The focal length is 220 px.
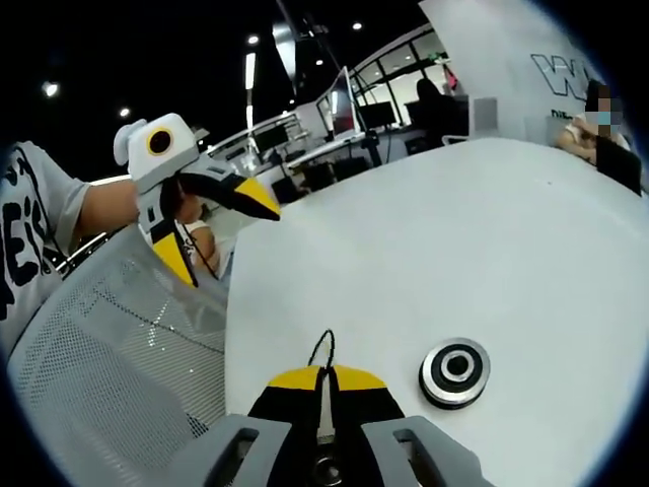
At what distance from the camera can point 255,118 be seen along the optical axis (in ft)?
12.560

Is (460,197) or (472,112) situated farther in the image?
(472,112)

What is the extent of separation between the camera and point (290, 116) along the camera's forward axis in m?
3.987

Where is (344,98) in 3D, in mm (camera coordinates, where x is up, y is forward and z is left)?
(550, 590, -60)

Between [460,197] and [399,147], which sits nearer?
[460,197]

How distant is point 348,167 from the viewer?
2328mm

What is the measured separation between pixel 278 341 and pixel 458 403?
154 mm

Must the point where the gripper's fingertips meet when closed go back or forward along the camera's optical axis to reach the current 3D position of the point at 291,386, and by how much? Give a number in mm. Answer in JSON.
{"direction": "back", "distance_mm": 48}

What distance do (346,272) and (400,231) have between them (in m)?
0.095

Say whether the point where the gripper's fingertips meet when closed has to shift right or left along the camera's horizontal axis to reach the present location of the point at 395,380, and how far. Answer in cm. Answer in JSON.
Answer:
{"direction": "right", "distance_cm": 4.1}

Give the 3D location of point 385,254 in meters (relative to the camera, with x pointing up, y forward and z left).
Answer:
(0.005, 0.237, -0.067)

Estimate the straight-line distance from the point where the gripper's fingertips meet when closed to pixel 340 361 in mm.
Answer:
26

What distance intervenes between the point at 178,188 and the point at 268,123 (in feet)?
16.144

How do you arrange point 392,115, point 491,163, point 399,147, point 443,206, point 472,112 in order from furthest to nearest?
point 392,115 > point 399,147 > point 472,112 > point 491,163 > point 443,206

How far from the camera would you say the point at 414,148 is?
176.5cm

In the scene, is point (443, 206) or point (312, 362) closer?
point (312, 362)

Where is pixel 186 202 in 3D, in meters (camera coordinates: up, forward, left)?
(0.065, 0.205, 0.163)

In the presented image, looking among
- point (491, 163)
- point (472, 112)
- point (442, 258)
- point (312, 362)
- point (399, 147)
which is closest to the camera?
point (312, 362)

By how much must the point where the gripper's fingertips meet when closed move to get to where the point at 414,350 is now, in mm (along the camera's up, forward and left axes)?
(-3, 6, -57)

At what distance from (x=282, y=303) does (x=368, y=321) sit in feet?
0.329

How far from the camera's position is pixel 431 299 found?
0.162 m

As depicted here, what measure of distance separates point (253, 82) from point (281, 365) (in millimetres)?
3633

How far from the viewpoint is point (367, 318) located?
172 mm

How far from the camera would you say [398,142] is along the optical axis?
5.745ft

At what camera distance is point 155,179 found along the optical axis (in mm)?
155

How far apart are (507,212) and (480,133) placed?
1.580 m

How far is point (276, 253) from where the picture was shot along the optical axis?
13.40 inches
